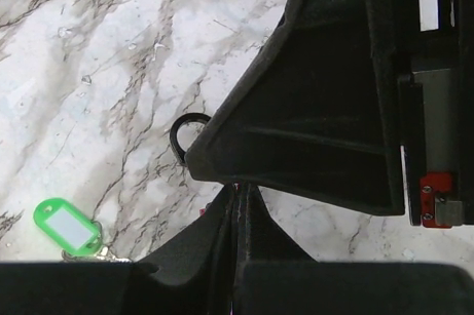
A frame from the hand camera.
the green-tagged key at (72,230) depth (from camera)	25.3 cm
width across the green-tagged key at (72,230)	2.3 cm
